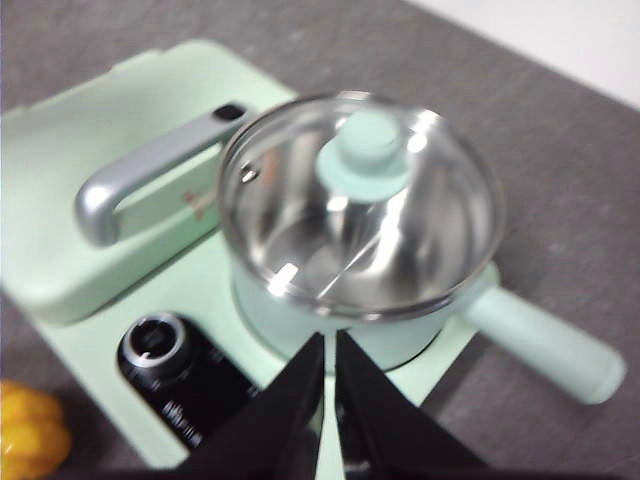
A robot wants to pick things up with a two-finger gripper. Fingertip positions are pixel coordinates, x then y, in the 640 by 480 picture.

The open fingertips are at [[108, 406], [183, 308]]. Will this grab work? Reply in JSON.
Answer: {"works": false, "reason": "blocked"}

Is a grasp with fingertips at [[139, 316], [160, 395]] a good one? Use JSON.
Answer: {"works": true}

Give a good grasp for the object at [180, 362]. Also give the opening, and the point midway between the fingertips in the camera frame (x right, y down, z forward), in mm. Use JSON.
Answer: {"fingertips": [[141, 305], [178, 402]], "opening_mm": 69, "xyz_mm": [-101, 67, 271]}

